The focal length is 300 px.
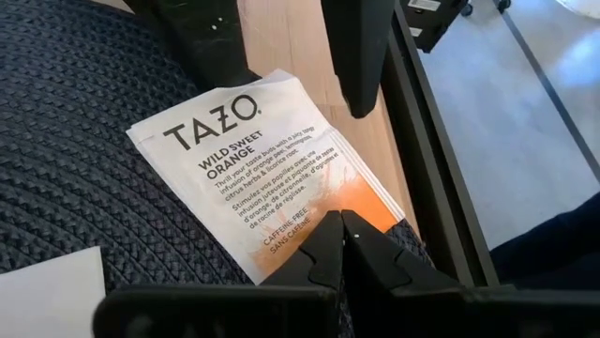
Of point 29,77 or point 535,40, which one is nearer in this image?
point 29,77

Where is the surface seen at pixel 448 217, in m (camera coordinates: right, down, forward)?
(0.057, 0.018, 0.118)

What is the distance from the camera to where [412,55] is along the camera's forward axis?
0.505 feet

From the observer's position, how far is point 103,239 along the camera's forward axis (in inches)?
3.34

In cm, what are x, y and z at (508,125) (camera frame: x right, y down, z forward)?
(96.7, -21.9, 141.2)

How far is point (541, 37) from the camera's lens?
183.4 cm

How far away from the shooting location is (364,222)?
3.66 inches

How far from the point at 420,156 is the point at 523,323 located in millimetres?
99

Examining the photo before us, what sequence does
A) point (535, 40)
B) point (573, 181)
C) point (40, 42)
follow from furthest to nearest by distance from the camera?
point (535, 40)
point (573, 181)
point (40, 42)

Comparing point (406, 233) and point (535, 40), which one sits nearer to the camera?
point (406, 233)

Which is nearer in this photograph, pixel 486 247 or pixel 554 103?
pixel 486 247

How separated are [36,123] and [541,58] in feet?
7.490

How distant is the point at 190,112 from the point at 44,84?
0.154 ft

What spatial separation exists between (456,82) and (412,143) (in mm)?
1545

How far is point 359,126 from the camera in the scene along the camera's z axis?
125 millimetres

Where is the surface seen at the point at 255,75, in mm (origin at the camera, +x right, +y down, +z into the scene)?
(-19, -38, 119)

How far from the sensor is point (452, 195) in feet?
0.410

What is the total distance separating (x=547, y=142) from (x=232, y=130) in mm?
1776

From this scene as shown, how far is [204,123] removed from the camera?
0.106 meters

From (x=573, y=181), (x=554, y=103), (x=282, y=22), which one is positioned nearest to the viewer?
(x=282, y=22)

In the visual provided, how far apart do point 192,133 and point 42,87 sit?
0.163ft

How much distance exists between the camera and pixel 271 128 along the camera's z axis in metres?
0.111

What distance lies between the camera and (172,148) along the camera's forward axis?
3.93 inches
